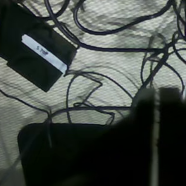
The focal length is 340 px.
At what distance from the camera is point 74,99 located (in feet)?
2.760

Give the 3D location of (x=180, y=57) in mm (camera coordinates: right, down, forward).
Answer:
(187, -77, 722)

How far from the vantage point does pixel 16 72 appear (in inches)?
33.75

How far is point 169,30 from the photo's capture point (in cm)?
71.1

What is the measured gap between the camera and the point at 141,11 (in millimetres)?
710

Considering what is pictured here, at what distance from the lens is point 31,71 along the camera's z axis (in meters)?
0.763

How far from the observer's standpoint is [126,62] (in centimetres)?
76.7

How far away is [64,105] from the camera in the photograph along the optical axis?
0.859m

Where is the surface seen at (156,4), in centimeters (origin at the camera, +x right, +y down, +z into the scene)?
(13.0, -17.5, 69.7)

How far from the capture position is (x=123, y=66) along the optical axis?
773 mm

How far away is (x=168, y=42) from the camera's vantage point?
720 mm

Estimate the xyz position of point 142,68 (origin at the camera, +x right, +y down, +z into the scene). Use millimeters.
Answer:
(112, -53, 766)
